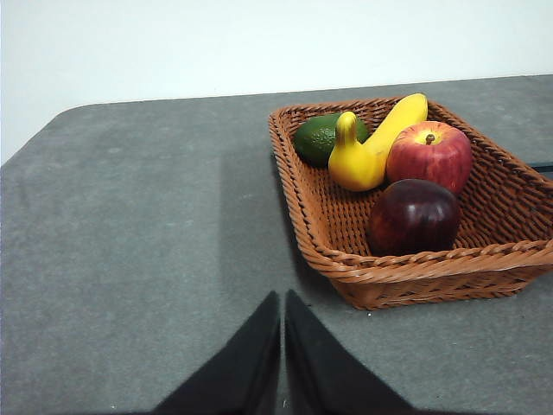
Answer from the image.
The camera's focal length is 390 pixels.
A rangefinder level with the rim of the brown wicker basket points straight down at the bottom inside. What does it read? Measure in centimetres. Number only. 5.4
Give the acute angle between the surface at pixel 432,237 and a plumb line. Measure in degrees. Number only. 13
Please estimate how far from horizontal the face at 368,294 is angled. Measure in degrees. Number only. 69
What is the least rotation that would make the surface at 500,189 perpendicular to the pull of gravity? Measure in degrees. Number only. 66
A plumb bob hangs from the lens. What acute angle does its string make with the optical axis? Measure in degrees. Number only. 57
